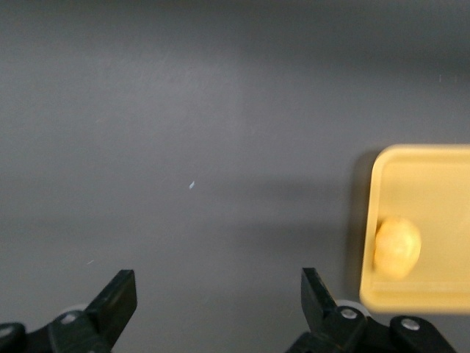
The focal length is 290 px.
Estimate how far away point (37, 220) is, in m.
0.463
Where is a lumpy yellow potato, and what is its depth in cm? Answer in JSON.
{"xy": [399, 237], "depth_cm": 41.3}
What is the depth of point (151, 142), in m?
0.438
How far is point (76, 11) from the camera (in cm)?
40.4
